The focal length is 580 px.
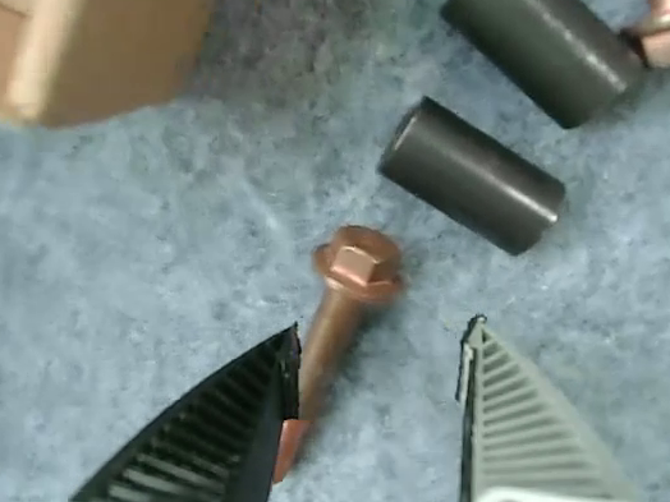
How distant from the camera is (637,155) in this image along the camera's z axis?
121mm

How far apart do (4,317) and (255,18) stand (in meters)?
0.100

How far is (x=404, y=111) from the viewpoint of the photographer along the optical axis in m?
0.122

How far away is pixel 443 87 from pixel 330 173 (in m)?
0.030

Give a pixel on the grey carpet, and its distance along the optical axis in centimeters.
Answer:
[118,270], 14.2 centimeters

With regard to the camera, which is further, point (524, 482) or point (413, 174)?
point (413, 174)

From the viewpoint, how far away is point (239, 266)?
138 mm

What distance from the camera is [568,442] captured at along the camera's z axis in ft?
0.290

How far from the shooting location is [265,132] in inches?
4.98

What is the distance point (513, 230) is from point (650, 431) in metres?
0.071

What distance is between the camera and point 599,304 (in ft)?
0.434

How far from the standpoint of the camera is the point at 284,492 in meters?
0.160

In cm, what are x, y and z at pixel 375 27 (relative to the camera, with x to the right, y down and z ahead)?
(0.8, -4.5, 11.7)

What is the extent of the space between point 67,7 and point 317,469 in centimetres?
12.7

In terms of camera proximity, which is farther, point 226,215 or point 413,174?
point 226,215

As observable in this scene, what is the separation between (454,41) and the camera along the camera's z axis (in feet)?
0.383

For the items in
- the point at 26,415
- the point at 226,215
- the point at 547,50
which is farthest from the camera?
the point at 26,415

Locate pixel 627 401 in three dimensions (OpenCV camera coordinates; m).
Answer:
(0.071, 0.037, 0.140)

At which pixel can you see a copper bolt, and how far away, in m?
(336, 321), 0.130 m
